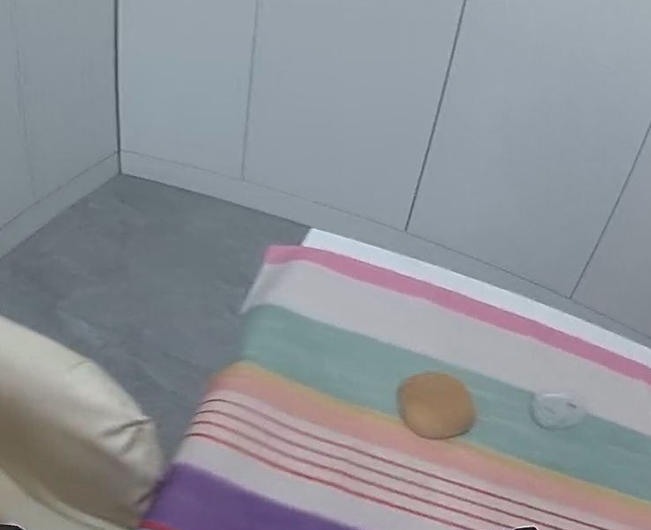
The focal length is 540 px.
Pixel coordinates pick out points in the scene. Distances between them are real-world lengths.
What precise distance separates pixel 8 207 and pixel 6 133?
0.648 ft

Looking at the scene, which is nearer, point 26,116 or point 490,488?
point 490,488

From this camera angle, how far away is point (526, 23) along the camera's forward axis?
104.5 cm

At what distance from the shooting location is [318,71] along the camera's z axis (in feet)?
4.163

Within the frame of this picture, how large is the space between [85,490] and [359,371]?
0.248 m

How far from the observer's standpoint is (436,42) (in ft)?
3.739

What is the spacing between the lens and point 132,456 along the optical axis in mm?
322

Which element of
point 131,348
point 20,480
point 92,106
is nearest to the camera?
point 20,480

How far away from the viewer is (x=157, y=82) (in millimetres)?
1423

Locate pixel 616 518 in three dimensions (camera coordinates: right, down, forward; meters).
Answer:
(0.258, 0.200, 0.379)

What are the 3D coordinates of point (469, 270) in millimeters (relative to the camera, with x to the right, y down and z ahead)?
(381, 6, 1407)

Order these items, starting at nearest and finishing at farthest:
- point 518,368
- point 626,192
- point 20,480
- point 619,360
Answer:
1. point 20,480
2. point 518,368
3. point 619,360
4. point 626,192

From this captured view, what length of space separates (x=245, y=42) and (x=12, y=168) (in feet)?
2.146

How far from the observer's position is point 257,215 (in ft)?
4.972

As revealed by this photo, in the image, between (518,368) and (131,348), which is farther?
(131,348)

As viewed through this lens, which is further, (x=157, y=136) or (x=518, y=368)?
(x=157, y=136)

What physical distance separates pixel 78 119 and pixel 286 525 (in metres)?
1.348

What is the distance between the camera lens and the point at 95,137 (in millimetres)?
1451

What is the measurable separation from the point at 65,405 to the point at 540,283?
1.269 meters

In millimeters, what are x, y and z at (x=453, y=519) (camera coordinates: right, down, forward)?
(99, 182, 358)

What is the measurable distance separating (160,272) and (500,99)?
0.890 m

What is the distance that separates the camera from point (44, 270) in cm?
119.9

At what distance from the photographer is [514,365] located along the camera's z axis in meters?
0.507
